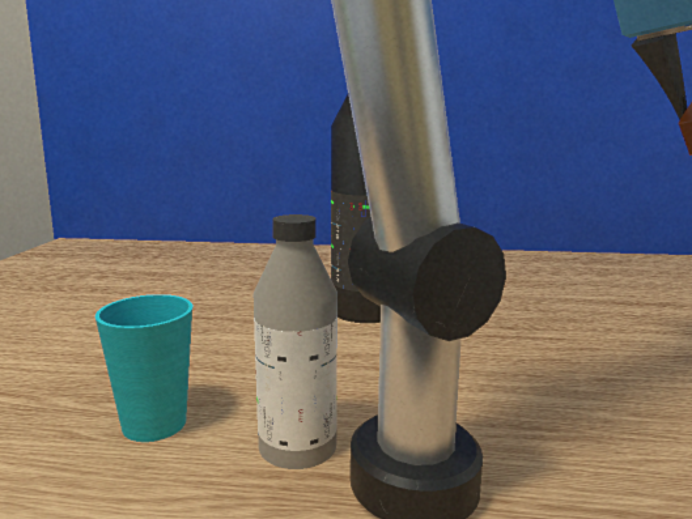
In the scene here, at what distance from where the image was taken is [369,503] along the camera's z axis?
1.120 feet

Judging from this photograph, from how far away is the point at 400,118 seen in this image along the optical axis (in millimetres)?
274

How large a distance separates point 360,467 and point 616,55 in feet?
2.79

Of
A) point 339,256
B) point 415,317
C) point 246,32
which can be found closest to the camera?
point 415,317

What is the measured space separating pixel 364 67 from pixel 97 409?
1.205 feet

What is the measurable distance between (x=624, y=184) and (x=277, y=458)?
0.83 metres

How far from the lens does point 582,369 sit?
546mm

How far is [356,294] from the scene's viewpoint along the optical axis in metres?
0.64

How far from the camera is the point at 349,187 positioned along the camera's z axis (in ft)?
2.01

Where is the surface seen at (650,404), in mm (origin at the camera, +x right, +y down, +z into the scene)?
(263, 125, 484)

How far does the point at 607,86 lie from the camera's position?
91.6 cm

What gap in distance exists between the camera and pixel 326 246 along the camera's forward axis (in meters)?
1.02

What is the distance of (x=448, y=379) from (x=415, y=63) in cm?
18.3

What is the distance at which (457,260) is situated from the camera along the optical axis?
29.6 cm

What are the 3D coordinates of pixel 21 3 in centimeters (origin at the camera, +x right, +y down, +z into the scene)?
(-136.0, -107.5, 215.1)

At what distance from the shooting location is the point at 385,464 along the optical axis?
33.9cm

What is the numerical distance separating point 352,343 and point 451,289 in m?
0.31

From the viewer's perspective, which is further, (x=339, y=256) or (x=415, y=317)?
(x=339, y=256)

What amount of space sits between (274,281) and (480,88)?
2.324 ft

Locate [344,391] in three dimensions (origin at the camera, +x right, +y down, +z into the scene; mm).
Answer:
(-1, 120, 494)

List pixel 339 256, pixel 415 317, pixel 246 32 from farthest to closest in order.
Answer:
pixel 246 32
pixel 339 256
pixel 415 317
